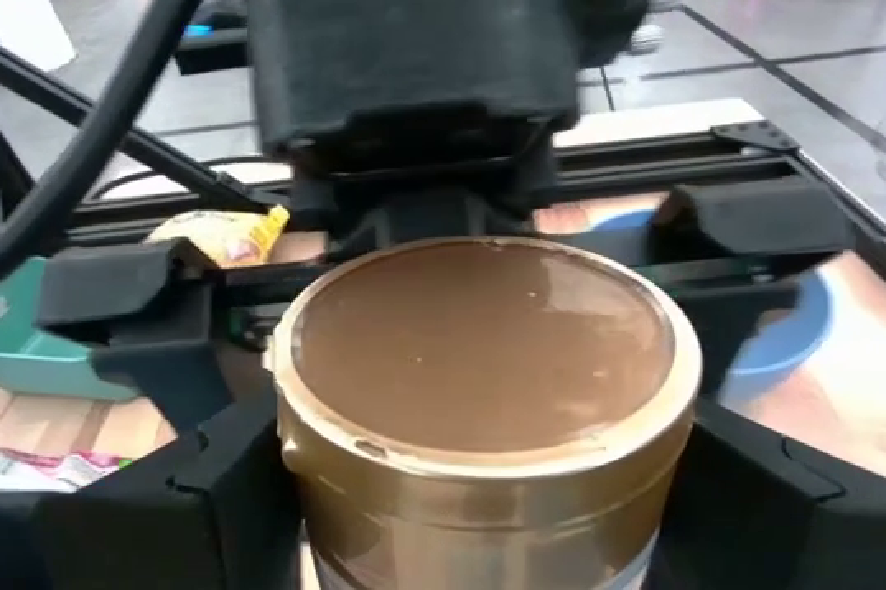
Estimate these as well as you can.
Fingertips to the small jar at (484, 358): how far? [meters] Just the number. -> 0.036
